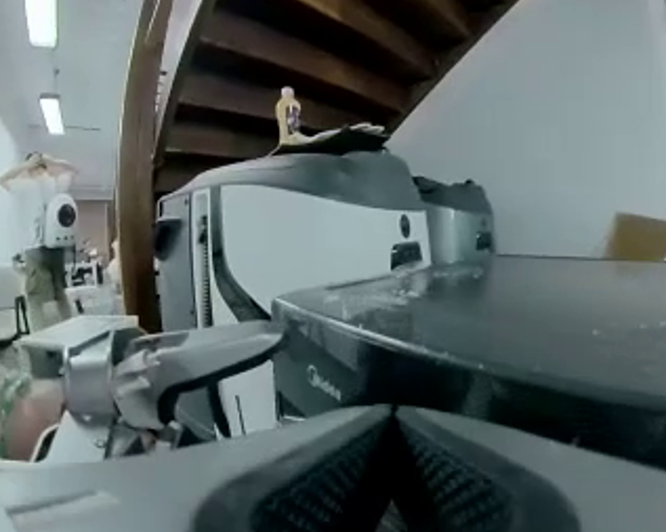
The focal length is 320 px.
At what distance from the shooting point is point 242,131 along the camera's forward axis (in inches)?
63.54

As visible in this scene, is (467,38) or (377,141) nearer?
(377,141)

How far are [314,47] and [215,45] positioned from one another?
46.2 centimetres

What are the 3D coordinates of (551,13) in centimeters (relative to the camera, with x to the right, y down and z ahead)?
(99.4, -122.7, 103.8)

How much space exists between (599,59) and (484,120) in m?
0.637

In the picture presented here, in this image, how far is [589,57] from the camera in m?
0.973

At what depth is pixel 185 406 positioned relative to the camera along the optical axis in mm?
800

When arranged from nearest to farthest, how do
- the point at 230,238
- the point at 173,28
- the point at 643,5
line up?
1. the point at 230,238
2. the point at 643,5
3. the point at 173,28

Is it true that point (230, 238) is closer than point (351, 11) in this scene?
Yes

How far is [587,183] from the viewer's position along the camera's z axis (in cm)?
109.7

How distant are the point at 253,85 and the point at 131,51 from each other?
63.1 centimetres

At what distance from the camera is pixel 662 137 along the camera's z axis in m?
0.829

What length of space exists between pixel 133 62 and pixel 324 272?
1.518 m

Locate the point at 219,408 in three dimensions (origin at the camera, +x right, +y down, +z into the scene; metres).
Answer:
(-0.258, 0.314, 0.681)

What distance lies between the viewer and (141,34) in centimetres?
126.1

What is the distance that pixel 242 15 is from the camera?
1061 mm

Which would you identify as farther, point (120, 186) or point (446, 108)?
point (446, 108)

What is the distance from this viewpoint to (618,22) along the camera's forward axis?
0.833 metres

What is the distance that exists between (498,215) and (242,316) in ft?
4.363

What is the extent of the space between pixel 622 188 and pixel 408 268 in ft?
3.762

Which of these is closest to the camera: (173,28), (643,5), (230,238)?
(230,238)

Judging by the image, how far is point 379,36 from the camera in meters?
1.247

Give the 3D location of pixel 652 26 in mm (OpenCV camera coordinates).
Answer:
(1341, -1066, 736)
